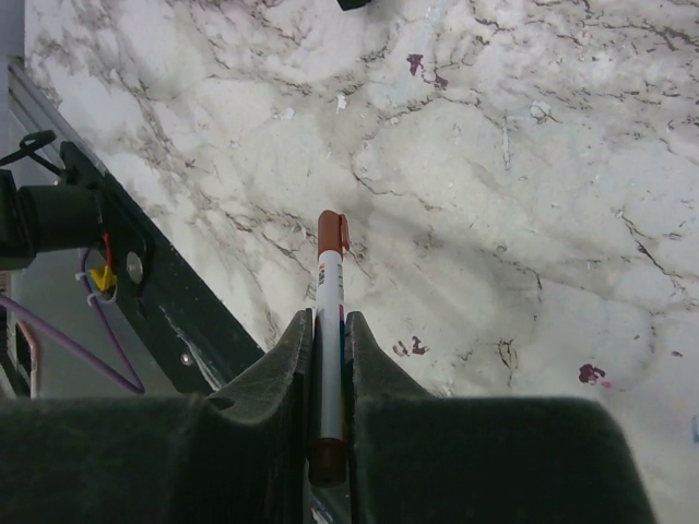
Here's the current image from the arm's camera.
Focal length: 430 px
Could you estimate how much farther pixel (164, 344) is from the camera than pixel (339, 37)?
My estimate is 18.0 cm.

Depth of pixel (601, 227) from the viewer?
Approximately 15.7 cm.

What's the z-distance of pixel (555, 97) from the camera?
It's roughly 15.9 cm from the lens.

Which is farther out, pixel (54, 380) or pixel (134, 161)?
Pixel (54, 380), by depth.

